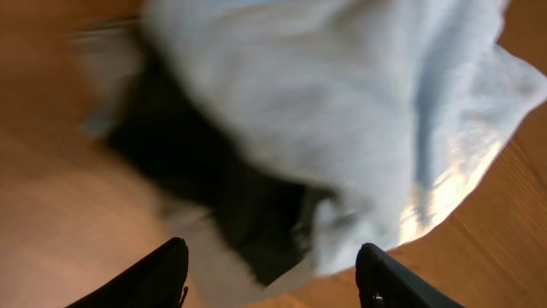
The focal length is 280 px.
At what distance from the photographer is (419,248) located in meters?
0.388

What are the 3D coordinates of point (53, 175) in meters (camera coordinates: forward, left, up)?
(0.212, 0.171, -0.016)

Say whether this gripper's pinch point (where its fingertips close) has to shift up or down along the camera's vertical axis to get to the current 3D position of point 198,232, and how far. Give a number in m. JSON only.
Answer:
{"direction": "down", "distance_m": 0.040}

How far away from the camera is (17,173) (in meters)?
0.203

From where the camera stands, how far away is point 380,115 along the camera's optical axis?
0.702 feet

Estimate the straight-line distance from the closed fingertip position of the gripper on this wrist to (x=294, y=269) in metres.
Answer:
0.240

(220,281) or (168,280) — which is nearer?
(168,280)

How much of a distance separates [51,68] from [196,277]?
214 mm

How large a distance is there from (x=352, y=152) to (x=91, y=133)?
204 millimetres

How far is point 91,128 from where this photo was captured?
216 millimetres

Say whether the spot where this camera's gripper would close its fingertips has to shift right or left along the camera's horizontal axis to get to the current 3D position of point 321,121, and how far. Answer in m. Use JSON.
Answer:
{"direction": "right", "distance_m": 0.036}

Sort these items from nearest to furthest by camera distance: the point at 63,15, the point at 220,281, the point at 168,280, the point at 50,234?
the point at 168,280, the point at 63,15, the point at 50,234, the point at 220,281

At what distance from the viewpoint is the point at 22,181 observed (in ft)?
0.674

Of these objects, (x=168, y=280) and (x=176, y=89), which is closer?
(x=168, y=280)

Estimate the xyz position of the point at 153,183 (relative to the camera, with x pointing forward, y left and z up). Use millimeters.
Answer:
(240, 105, -25)

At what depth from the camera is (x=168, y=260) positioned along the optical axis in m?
0.079

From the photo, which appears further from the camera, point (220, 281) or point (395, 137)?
point (220, 281)

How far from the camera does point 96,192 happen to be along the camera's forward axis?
0.225m

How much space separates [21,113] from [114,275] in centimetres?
14.8

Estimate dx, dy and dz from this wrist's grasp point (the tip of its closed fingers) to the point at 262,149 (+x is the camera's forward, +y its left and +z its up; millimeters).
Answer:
(114, 8, 38)

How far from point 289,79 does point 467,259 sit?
0.438 meters

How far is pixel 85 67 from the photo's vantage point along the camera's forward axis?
207 millimetres

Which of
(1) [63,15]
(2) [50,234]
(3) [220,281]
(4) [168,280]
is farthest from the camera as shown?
(3) [220,281]

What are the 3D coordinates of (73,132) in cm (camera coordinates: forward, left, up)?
(21.2, 15.5, 1.7)

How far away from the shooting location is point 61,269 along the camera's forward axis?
0.225 metres

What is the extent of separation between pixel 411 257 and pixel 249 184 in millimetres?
291

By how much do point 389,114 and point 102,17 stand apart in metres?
0.230
